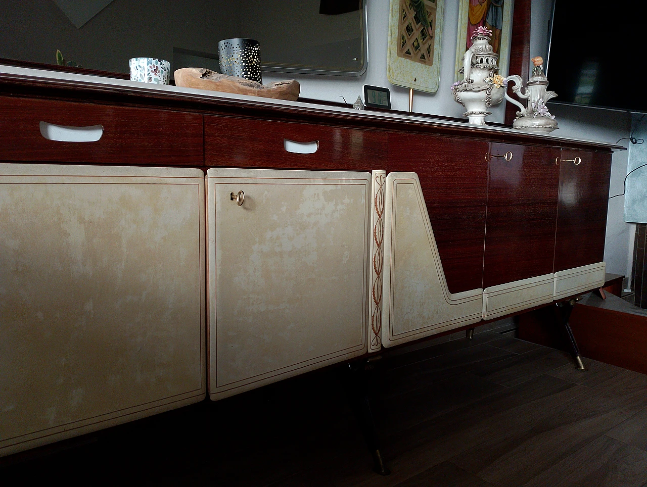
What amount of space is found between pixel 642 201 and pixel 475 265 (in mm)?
2174

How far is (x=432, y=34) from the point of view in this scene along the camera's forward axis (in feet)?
5.94

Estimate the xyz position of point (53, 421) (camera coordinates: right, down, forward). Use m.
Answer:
(-0.40, 0.26, 0.72)

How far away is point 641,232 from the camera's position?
9.70 feet

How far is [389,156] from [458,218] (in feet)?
0.93

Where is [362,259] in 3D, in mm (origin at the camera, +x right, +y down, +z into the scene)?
(83, 35, 1057)

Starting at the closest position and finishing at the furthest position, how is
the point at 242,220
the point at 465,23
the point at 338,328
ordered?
the point at 242,220 → the point at 338,328 → the point at 465,23

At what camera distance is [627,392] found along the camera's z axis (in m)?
1.64

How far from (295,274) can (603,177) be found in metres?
1.36

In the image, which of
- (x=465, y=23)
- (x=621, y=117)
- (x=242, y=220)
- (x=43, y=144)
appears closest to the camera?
(x=43, y=144)

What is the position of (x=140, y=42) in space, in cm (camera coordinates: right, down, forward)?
(-42, -46, 113)

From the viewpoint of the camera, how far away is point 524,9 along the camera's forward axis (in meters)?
2.11

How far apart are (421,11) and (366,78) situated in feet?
1.18

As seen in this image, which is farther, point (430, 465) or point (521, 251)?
point (521, 251)

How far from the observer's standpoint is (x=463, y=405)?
1.50 m

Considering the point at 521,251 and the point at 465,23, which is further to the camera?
the point at 465,23

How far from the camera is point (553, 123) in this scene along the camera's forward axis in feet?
5.43

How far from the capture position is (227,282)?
859 mm

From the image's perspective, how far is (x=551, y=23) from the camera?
218 cm

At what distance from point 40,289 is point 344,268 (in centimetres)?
55

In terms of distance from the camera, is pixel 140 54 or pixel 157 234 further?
pixel 140 54

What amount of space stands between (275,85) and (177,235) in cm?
44

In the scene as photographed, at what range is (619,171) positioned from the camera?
2859mm
